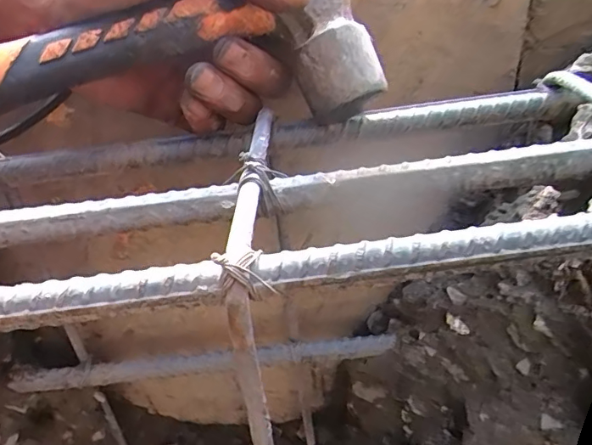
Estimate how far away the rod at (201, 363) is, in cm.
34.7
